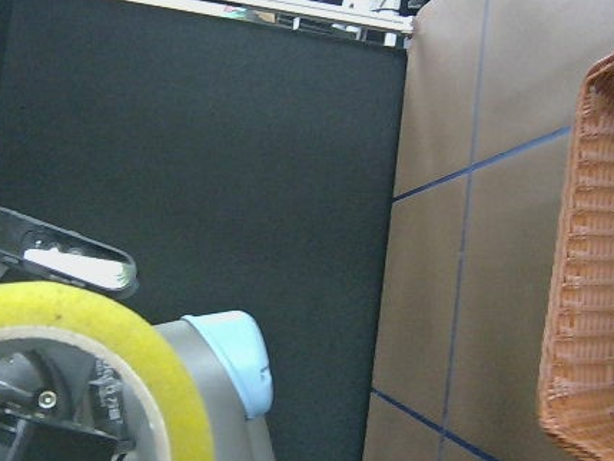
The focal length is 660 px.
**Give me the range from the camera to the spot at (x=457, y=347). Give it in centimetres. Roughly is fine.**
100 cm, roughly.

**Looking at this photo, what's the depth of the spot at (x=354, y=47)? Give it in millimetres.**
It's 1446 mm away.

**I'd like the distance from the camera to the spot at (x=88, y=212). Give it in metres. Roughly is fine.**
Close to 1.33 m.

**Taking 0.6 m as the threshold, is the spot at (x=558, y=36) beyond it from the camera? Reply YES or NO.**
YES

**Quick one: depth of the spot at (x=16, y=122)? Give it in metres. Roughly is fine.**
Its depth is about 1.32 m.

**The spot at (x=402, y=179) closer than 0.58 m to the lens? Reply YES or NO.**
NO

